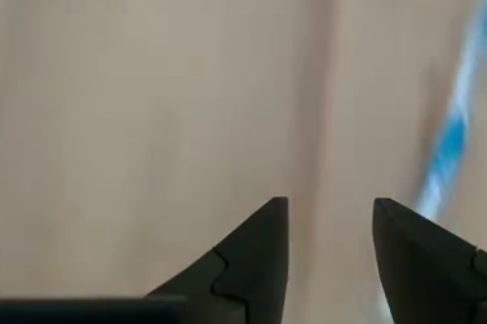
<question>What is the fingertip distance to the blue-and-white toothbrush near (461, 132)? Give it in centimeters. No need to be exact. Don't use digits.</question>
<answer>eleven centimetres</answer>
